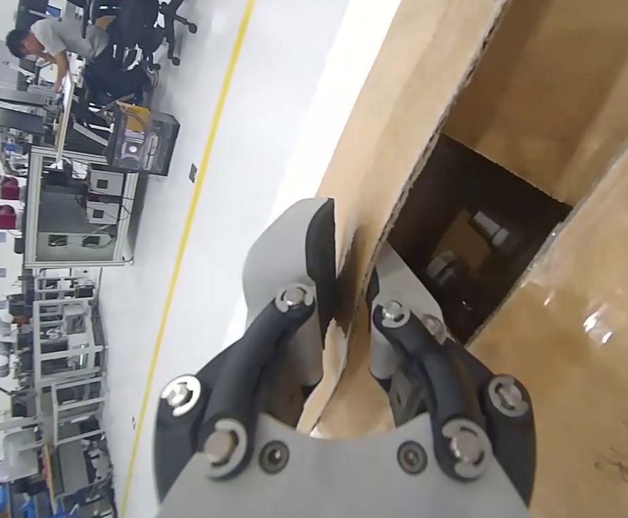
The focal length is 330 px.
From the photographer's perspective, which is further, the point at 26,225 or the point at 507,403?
the point at 26,225

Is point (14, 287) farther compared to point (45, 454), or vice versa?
point (14, 287)

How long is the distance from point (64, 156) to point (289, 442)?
3.171 m

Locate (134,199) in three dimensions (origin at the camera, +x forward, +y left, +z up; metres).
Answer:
(3.243, 1.743, 0.575)

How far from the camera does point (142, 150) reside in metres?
2.507

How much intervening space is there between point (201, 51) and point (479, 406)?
2747 millimetres

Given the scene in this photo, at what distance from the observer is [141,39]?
2425mm

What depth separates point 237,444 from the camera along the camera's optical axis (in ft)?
0.217

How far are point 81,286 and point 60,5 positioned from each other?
3.295 m

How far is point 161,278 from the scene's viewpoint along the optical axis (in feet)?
8.951

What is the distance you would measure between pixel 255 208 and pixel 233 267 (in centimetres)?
37.9

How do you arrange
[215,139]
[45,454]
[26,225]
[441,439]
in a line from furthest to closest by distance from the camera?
[45,454]
[26,225]
[215,139]
[441,439]

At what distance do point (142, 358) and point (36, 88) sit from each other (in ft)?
8.943

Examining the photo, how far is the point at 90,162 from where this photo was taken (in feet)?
8.872

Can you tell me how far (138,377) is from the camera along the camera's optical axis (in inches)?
125.46

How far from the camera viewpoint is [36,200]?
2770mm

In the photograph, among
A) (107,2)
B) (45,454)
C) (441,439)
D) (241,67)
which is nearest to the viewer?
(441,439)

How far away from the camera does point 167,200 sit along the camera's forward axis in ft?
8.636

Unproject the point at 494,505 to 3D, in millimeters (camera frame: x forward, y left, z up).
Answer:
(54, -31, -42)

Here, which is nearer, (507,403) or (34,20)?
(507,403)

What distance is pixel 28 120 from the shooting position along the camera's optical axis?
2.383 meters

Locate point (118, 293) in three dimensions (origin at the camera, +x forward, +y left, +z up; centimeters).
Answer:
(377.1, 215.1, -37.0)

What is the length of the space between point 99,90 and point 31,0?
1.636 m
